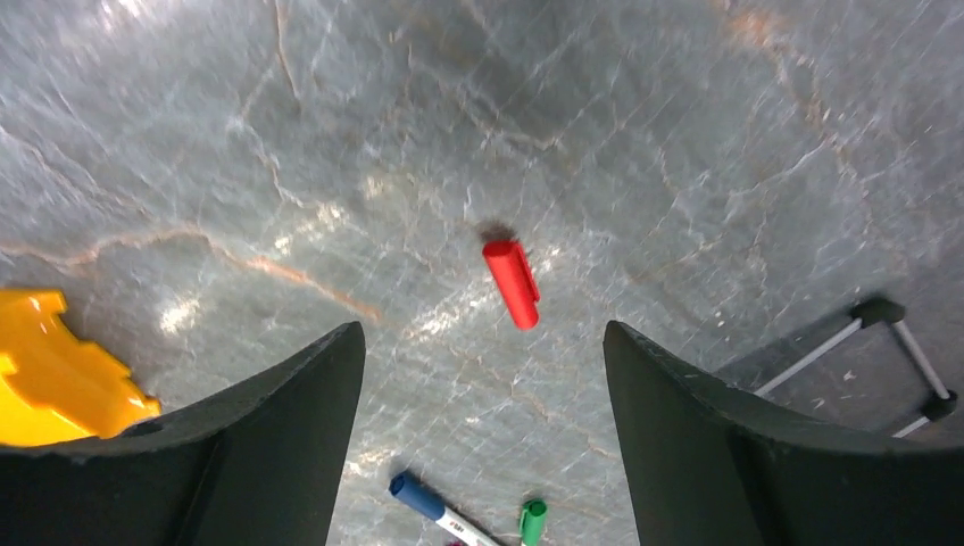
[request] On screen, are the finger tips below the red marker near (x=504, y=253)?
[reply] yes
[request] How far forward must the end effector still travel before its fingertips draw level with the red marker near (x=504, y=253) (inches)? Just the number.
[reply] 1.6
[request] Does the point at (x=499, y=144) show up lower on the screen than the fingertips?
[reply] no
